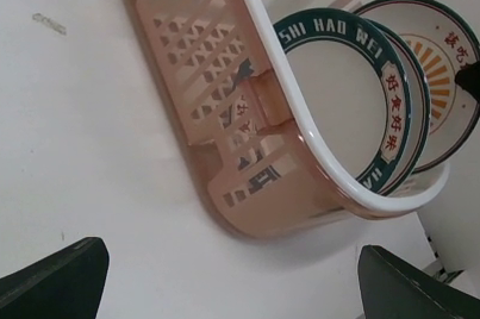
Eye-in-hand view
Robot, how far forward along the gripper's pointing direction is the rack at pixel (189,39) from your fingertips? 0.309m or so.
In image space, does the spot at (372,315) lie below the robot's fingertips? Yes.
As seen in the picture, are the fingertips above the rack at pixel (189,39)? No.
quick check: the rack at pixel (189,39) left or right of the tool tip I'd say left.
